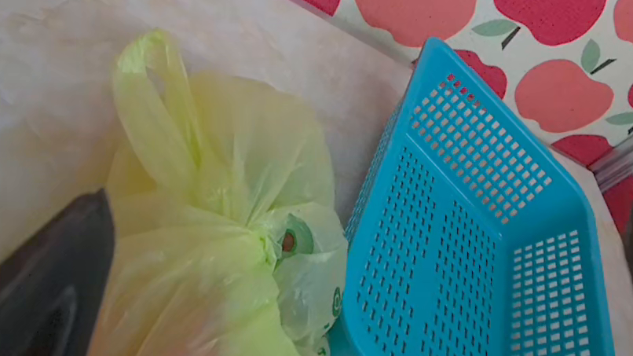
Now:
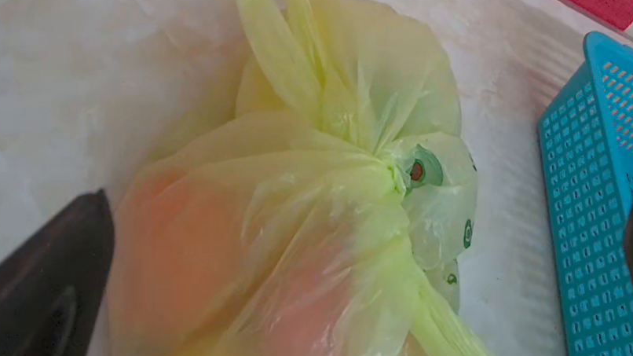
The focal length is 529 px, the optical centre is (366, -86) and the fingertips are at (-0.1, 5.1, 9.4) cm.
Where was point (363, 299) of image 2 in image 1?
out of view
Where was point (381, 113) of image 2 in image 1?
[255, 185]
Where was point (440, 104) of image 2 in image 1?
[313, 175]
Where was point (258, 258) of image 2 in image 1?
[122, 341]
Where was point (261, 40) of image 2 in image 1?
[135, 122]
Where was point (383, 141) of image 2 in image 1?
[256, 212]
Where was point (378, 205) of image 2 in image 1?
[247, 274]
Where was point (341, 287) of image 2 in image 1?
out of view
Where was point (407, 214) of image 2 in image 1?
[277, 284]
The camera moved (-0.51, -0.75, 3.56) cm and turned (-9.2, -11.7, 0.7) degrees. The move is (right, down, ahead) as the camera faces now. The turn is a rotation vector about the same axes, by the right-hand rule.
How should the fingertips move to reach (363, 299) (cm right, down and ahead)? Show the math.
Same point in image 1: out of view, so can't triangulate
Estimated depth ~ 21.6 cm
Right of the camera ~ -0.1 cm
Down from the camera ~ 14.7 cm
From the fingertips = (right, down, depth) - fingertips = (-0.1, 14.7, 21.6) - (-0.1, 5.1, 9.4) = (0.0, 9.6, 12.2) cm
Is that point where the fingertips would close? no
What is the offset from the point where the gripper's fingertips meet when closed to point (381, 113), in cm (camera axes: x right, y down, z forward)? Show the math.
Same point in image 1: (255, 185)
Lens distortion: small, but non-square pixels can throw off triangulation
Estimated depth ~ 27.9 cm
Right of the camera ~ 0.8 cm
Down from the camera ~ 9.8 cm
From the fingertips = (right, down, depth) - fingertips = (0.8, 9.8, 27.9) - (-0.1, 5.1, 9.4) = (0.9, 4.7, 18.5) cm
Is that point where the fingertips would close? no
